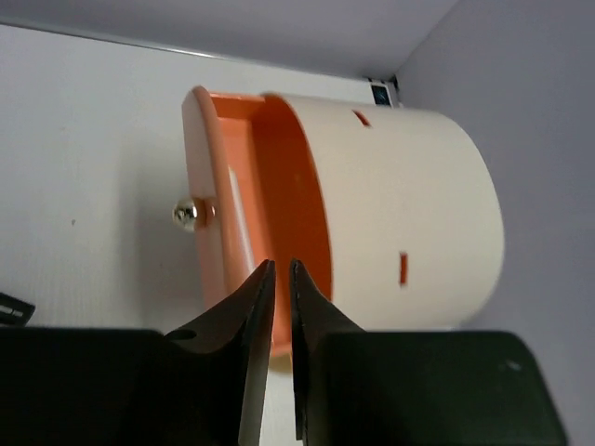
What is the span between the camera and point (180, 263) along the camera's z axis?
421 mm

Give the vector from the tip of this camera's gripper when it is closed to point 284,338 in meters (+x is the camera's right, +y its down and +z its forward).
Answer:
(-0.003, 0.056, 0.090)

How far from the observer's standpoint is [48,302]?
0.358 metres

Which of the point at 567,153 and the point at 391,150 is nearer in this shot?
the point at 391,150

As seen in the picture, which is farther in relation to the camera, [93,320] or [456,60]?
[456,60]

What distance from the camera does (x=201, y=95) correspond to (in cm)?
23.7

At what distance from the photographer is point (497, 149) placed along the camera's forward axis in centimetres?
50.7

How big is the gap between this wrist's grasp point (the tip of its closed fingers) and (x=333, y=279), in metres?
0.072

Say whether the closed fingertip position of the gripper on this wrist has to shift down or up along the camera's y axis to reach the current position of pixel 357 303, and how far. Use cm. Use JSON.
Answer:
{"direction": "down", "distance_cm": 3.0}

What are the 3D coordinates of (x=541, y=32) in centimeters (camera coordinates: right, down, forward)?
(30.3, -24.4, 44.8)

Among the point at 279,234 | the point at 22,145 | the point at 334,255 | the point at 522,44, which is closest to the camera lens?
the point at 334,255

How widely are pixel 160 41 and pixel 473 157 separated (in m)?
0.465

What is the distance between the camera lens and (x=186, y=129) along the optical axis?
273 millimetres

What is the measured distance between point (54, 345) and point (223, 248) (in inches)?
6.42

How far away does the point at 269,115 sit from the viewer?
29.8 cm

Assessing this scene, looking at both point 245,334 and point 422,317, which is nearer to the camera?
point 245,334

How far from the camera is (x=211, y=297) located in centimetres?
22.8

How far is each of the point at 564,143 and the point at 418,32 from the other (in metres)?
0.314

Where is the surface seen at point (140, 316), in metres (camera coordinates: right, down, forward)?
(-0.168, 0.094, 0.387)

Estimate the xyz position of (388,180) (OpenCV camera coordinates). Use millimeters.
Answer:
(61, -32, 244)

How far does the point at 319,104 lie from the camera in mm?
267

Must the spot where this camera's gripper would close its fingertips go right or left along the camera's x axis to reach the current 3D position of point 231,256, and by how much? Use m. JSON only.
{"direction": "left", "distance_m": 0.029}

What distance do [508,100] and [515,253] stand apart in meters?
0.208

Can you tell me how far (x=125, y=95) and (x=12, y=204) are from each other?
7.29 inches

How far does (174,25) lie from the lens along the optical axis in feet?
1.712

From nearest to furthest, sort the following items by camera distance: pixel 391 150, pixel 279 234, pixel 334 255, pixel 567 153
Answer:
pixel 334 255 < pixel 391 150 < pixel 279 234 < pixel 567 153

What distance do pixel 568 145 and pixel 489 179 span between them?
0.221 metres
